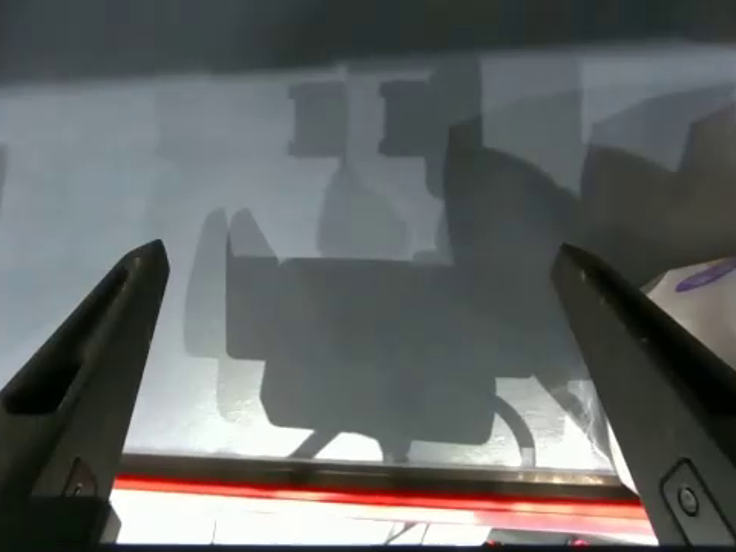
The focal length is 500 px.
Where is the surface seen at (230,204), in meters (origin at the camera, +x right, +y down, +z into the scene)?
(-0.049, -0.025, 0.174)

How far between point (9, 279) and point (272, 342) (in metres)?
0.10

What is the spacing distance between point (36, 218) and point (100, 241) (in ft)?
0.09

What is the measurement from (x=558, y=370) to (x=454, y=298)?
4.0 centimetres

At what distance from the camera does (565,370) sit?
16.7cm

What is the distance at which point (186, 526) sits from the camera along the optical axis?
0.17 metres

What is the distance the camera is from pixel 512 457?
0.17 metres

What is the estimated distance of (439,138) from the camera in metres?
0.17

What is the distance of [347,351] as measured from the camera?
170 mm

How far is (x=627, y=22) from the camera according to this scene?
17.5 cm

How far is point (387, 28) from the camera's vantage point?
177 mm

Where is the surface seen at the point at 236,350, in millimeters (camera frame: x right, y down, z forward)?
(-45, 26, 170)

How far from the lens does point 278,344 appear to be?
170 mm

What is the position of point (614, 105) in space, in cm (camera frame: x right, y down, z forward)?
(8.1, -5.6, 17.4)

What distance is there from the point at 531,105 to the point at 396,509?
0.463 feet

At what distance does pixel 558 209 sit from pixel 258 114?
0.352 ft

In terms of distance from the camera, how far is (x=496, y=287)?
170 millimetres

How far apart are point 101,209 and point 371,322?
106mm
